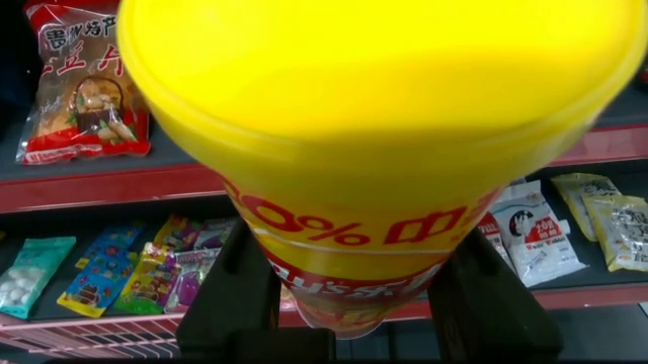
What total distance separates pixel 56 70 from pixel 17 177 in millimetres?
149

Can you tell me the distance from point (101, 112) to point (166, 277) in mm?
444

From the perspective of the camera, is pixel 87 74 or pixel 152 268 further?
pixel 152 268

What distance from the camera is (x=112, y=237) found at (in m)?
0.821

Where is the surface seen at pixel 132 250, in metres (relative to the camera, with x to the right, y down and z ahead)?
(-0.479, 0.146, 0.801)

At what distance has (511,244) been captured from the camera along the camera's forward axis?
0.689 meters

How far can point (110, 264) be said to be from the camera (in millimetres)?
781

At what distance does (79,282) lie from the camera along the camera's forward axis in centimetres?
75.9

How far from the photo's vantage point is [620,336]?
0.963 metres

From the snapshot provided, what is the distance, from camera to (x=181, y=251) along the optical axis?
76.1cm

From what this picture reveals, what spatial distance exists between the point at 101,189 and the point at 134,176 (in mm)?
49

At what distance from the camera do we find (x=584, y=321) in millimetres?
991

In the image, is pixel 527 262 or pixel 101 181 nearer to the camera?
pixel 101 181

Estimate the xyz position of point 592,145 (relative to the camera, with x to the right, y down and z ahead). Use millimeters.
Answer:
(290, -51, 356)

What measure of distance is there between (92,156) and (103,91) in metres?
0.084

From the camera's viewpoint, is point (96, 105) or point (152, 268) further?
point (152, 268)

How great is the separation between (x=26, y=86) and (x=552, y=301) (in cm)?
104.2

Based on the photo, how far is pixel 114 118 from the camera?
0.402 metres

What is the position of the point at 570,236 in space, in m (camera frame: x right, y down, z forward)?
(0.540, 0.099, 0.724)

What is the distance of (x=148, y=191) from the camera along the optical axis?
399 millimetres
